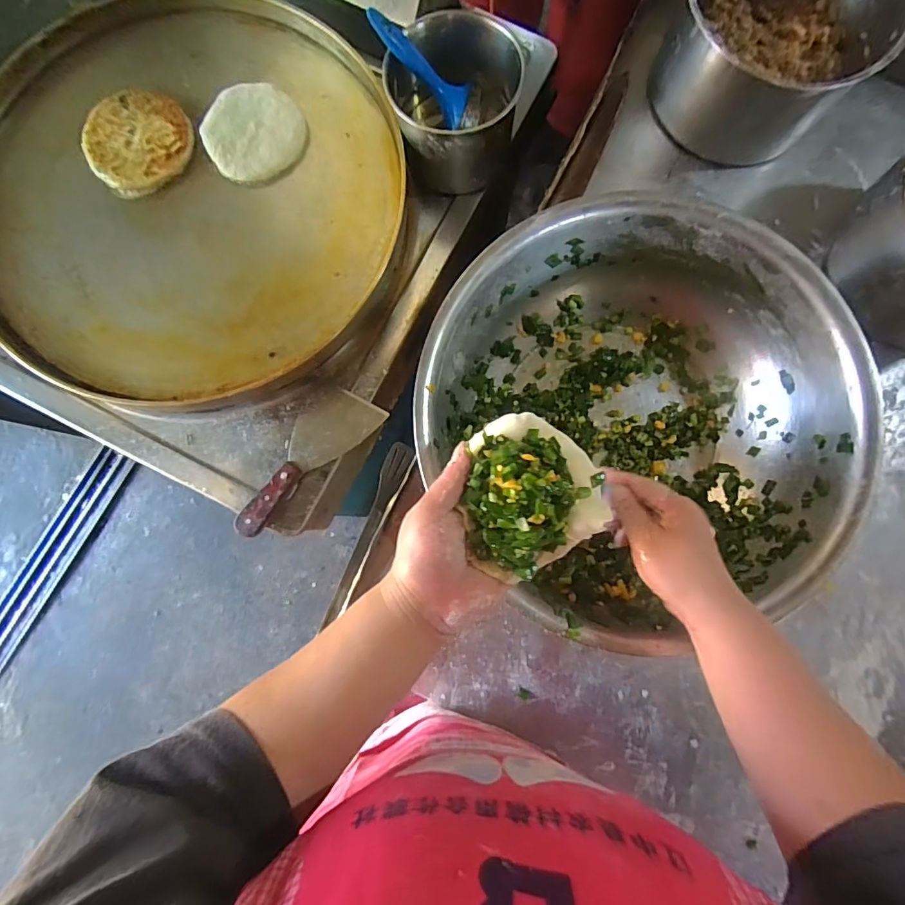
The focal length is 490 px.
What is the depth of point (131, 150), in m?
0.589
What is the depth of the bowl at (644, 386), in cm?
46.8
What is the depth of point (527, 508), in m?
0.319
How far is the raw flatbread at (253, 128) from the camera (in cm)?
60.1
